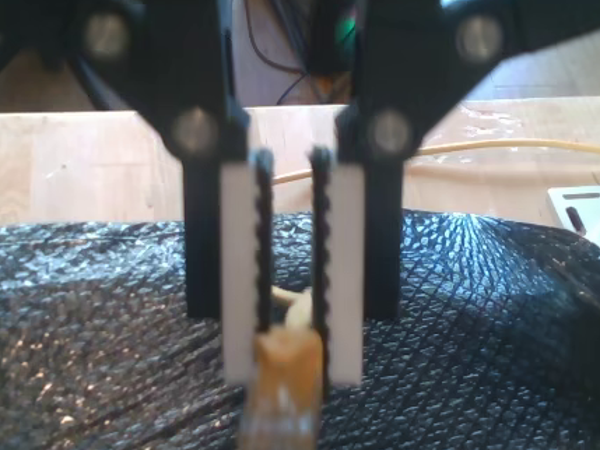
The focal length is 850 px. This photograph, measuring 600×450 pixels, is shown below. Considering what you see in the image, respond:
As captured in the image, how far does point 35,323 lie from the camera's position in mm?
413

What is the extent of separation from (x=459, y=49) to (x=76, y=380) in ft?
1.007

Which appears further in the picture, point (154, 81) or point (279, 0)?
point (279, 0)

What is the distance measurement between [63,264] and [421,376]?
19.1 cm

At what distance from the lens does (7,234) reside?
450 mm

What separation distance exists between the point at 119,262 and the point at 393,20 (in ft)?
1.069

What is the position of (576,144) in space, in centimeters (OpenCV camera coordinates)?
(20.8, -6.0, 65.0)

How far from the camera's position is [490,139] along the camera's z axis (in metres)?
0.658

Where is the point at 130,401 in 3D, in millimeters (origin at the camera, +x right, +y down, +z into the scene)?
(-80, 83, 400)

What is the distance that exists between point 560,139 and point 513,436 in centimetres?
32.2

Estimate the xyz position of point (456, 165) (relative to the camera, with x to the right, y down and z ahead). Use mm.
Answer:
(116, -44, 635)

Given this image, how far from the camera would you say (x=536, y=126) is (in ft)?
2.210

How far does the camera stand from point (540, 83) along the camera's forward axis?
190.1cm

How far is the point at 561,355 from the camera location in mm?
445

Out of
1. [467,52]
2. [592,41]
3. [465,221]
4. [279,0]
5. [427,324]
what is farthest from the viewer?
[592,41]

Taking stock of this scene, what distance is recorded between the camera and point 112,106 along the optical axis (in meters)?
1.545

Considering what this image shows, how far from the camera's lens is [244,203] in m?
0.157

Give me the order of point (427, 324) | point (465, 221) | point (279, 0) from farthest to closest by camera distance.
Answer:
point (279, 0) → point (465, 221) → point (427, 324)

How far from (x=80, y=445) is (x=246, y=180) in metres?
0.270

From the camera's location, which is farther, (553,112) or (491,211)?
(553,112)

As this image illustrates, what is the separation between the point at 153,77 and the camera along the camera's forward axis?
14.5cm

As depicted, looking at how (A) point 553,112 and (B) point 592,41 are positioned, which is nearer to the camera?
(A) point 553,112

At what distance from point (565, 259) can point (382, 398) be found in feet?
0.510
